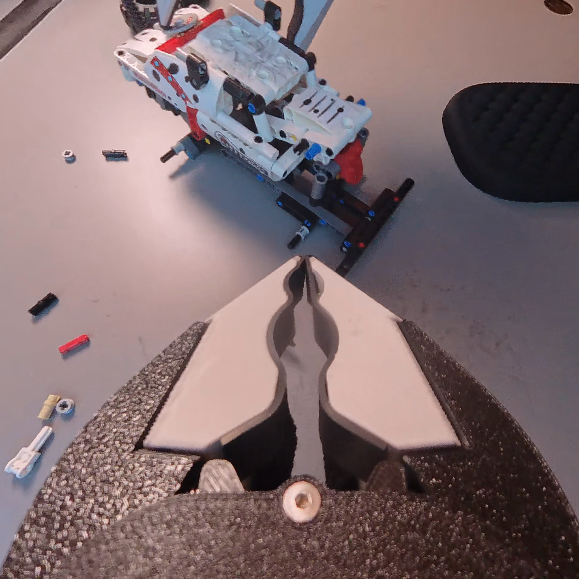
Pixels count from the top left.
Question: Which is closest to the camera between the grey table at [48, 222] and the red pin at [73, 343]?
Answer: red pin

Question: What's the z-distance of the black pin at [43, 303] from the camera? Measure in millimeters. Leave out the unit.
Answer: 208

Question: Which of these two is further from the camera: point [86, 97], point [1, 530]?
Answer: point [86, 97]

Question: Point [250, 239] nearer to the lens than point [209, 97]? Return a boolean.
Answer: False

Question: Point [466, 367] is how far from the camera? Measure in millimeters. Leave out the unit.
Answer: 199

